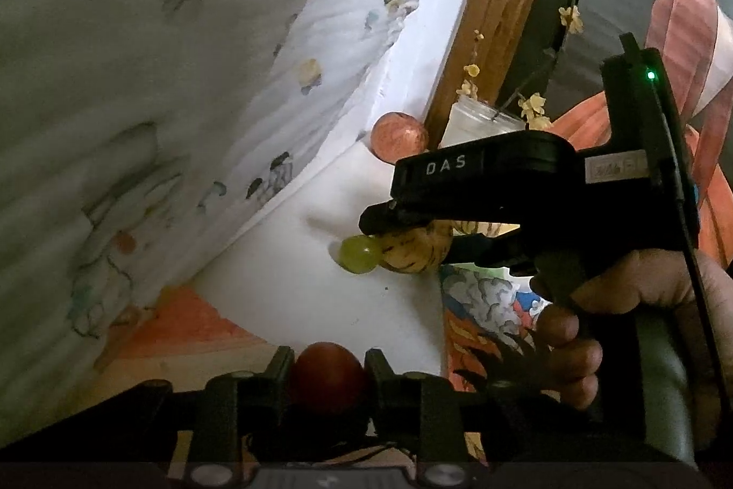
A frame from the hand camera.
Comparing the small red tomato at pixel x=326, y=378 with the striped yellow melon-like fruit at pixel x=415, y=250, the object at greater depth is the striped yellow melon-like fruit.
The width of the green grape is 3 cm.
